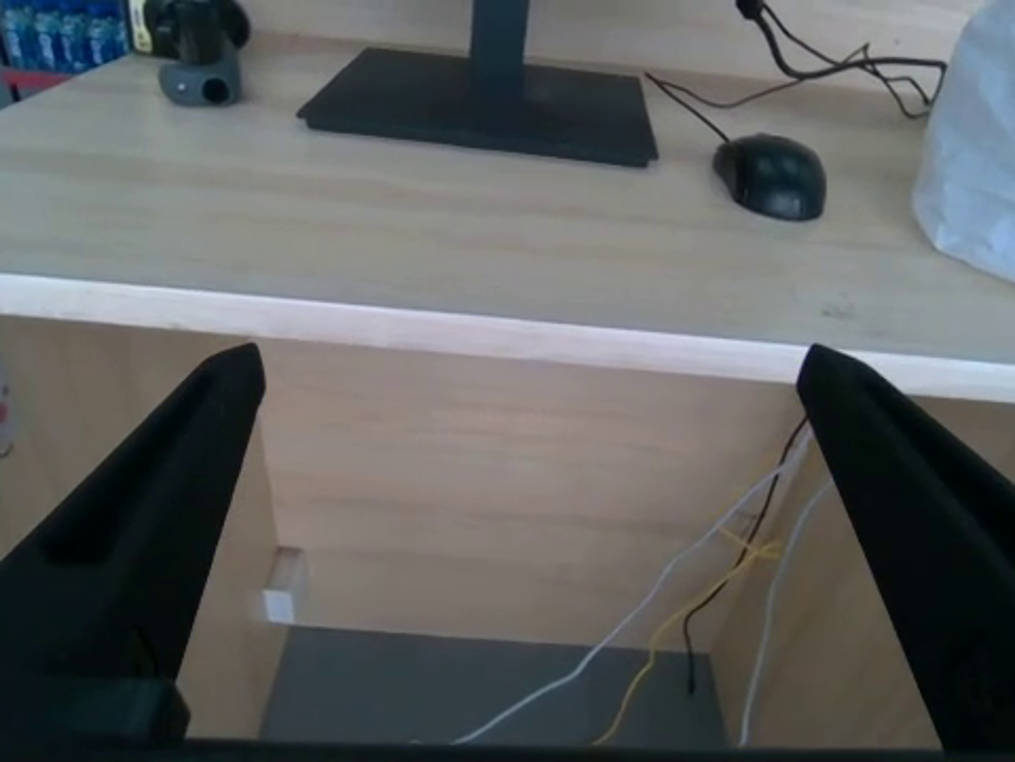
Question: Which way, left or right, is the correct direction to pan the camera to centre the mouse?
a) right
b) left
Answer: a)

Question: Moving the mouse away from the photo's centre by pulling: which side is the puller on, left or right?
a) left
b) right
Answer: b)

